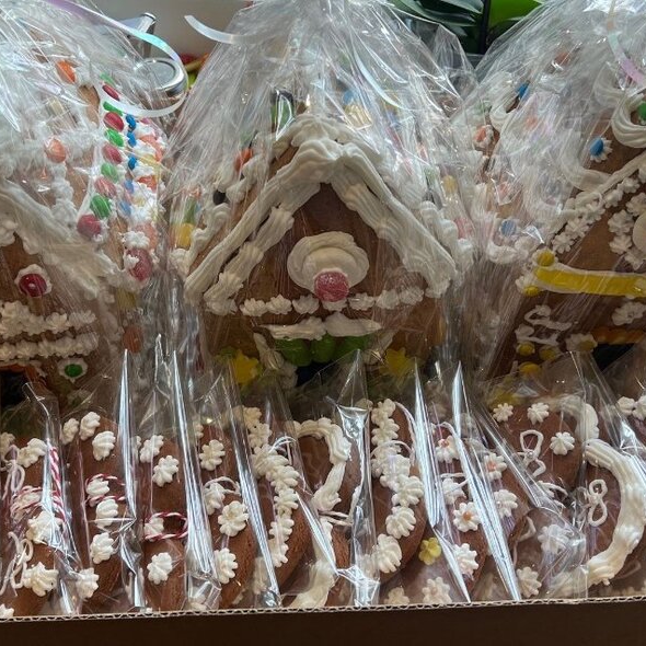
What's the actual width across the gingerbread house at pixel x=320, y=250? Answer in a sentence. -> The physical width of the gingerbread house at pixel x=320, y=250 comes out to 5.5 inches.
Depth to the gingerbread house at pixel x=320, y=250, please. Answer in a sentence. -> The gingerbread house at pixel x=320, y=250 lies at roughly 22.5 inches from the camera.
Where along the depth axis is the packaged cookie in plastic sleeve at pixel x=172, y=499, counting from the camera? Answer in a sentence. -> The packaged cookie in plastic sleeve at pixel x=172, y=499 lies at roughly 23.0 inches from the camera.
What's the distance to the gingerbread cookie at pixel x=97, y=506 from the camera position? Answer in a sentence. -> Relative to the camera, the gingerbread cookie at pixel x=97, y=506 sits at a depth of 22.7 inches.
